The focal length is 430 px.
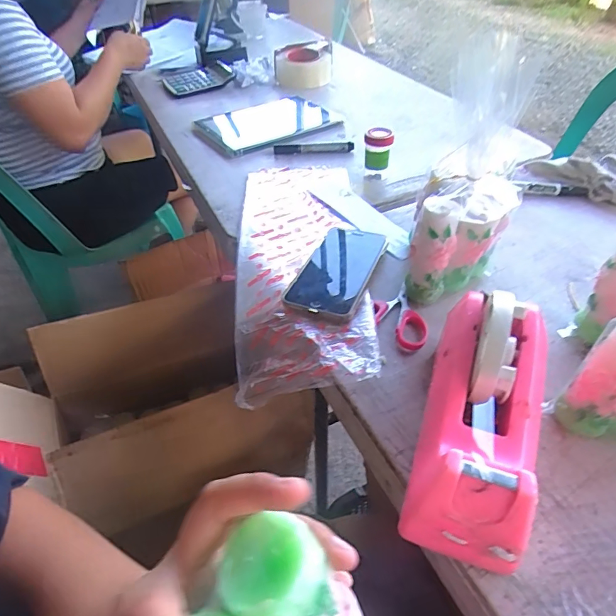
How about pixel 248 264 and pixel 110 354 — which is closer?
pixel 248 264

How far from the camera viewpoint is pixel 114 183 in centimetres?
109.7

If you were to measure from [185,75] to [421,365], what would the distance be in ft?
3.05

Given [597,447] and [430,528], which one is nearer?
[430,528]

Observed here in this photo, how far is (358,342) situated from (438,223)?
137 mm

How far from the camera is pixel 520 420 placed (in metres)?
0.29

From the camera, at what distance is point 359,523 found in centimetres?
54.6

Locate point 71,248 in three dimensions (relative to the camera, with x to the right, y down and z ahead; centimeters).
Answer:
(-55.8, -14.0, 101.6)

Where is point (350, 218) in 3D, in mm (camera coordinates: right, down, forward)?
(59, -125, 601)

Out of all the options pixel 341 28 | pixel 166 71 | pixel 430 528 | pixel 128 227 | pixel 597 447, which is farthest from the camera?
pixel 341 28

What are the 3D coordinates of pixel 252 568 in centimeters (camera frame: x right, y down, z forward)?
(-2.1, 10.0, 16.5)

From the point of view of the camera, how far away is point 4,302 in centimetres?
154.3

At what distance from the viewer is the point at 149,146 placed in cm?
119.4

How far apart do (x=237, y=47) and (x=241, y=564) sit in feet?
4.12

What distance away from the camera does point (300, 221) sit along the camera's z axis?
0.59m

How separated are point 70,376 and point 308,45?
0.95 meters

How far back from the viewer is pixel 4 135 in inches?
34.60

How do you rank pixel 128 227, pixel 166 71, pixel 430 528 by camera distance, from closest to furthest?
pixel 430 528
pixel 166 71
pixel 128 227

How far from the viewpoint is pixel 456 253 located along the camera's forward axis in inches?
17.23

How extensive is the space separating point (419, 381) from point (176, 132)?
65.0 centimetres

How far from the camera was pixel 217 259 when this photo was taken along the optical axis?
3.723ft

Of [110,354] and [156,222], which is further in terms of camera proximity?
[156,222]

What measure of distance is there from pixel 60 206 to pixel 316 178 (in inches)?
27.35
